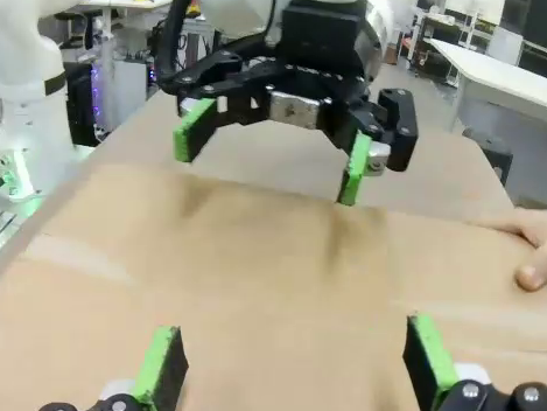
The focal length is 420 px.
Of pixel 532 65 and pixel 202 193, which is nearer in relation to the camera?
pixel 202 193

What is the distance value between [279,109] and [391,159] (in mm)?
78

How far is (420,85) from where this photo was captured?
388.5 centimetres

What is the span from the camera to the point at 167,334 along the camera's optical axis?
0.130m

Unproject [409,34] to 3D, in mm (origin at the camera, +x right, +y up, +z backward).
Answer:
(1503, 1893, -4217)

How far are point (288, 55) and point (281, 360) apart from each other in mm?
208

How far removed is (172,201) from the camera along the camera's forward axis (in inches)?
10.54

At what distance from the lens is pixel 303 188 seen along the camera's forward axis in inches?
19.99

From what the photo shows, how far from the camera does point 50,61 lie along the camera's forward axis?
0.525 meters

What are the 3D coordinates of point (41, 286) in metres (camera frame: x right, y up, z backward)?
(-0.111, -0.038, -0.177)

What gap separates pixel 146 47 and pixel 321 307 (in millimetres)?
2178

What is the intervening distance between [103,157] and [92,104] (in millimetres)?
1759

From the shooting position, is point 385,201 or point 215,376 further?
point 385,201

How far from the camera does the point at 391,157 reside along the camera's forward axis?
23.7 centimetres

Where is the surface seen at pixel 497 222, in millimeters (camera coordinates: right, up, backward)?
(182, -13, -308)

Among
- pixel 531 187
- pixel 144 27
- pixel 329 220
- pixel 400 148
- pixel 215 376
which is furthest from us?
pixel 531 187

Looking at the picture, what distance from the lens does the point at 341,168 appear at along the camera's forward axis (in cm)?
56.7

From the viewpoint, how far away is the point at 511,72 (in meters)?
1.453

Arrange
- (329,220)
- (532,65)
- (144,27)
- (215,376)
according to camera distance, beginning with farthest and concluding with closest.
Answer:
(532,65) > (144,27) > (329,220) > (215,376)

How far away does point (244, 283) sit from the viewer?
203mm

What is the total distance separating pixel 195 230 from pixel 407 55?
4.562m

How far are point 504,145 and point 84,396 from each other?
234.0 cm
